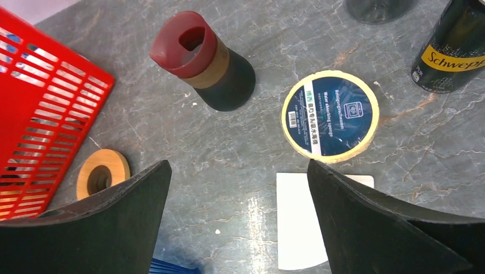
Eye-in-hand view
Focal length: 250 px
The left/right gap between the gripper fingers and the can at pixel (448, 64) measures nineteen centimetres to the right.
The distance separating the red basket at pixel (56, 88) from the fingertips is forty-two centimetres.
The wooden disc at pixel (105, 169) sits thirty-seven centimetres from the gripper's fingertips.
